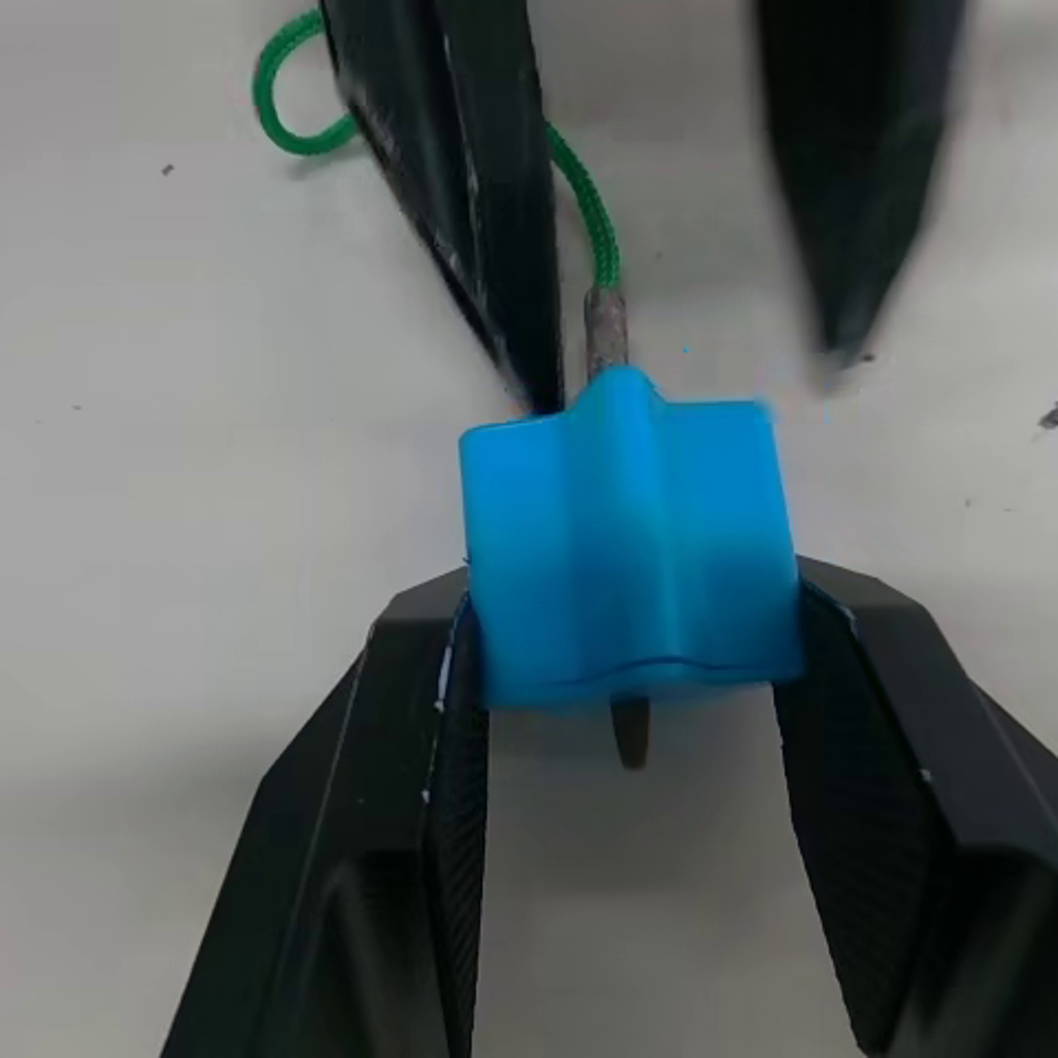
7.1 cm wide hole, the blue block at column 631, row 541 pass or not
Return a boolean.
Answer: true
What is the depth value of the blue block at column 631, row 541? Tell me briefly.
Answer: It's roughly 7.7 cm from the lens.
